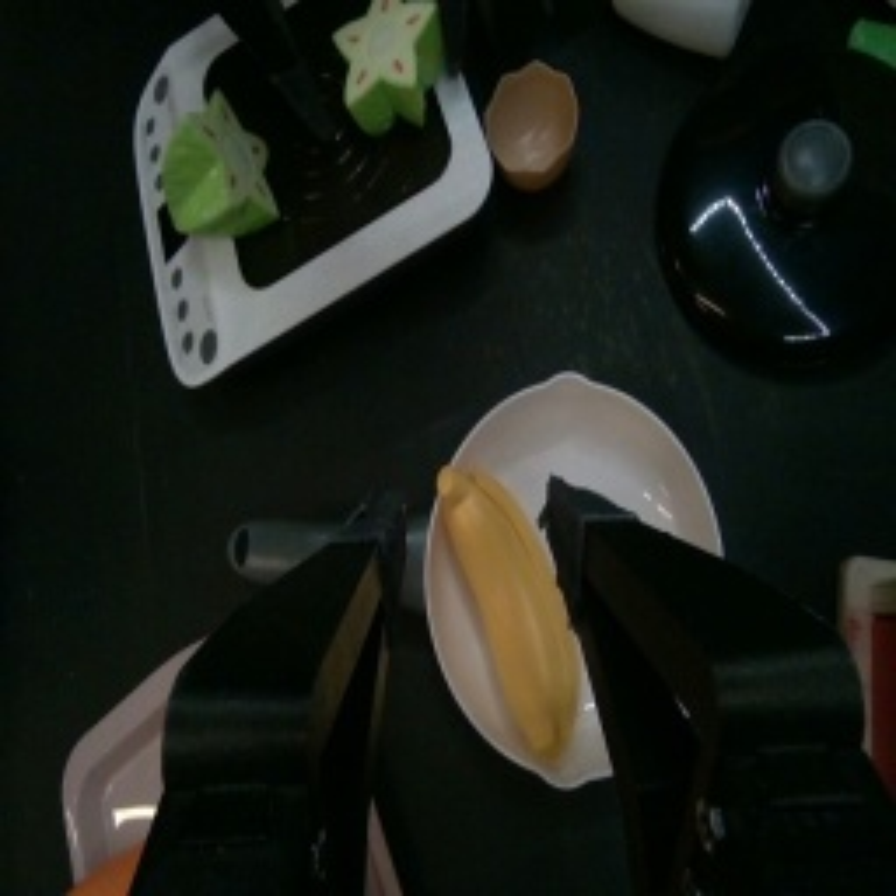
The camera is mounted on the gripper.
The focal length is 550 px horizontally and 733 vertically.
the bowl located at (x=533, y=110) grasp width ... 4.3cm
depth reading for the bowl located at (x=533, y=110) ... 27.3cm
